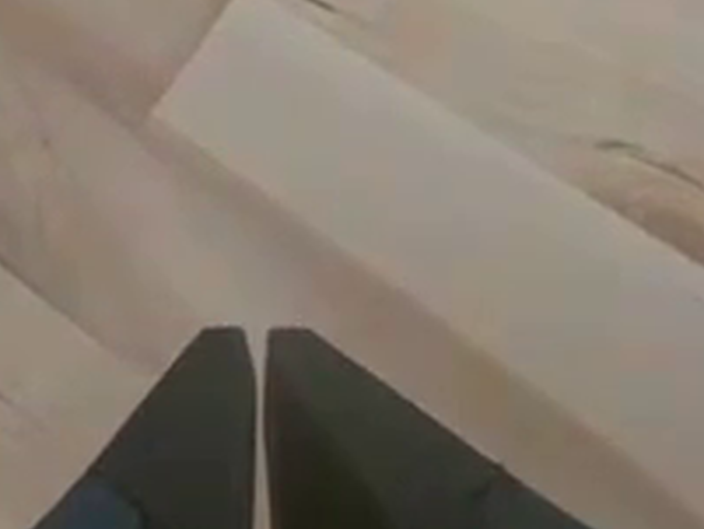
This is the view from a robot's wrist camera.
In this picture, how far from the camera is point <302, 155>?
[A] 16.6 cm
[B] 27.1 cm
[B] 27.1 cm
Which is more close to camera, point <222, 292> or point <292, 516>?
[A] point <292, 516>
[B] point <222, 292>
[A] point <292, 516>
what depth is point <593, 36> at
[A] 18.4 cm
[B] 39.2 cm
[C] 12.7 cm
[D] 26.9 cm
[D] 26.9 cm
